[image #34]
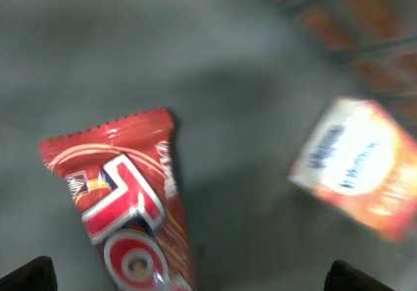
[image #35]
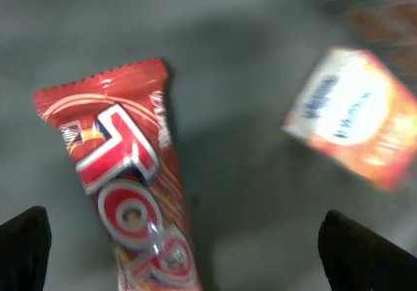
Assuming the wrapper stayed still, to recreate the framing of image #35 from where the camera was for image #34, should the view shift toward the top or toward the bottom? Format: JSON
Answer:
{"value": "toward the bottom"}
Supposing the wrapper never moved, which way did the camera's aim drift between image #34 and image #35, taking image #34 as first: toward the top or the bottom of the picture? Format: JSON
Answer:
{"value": "the bottom"}
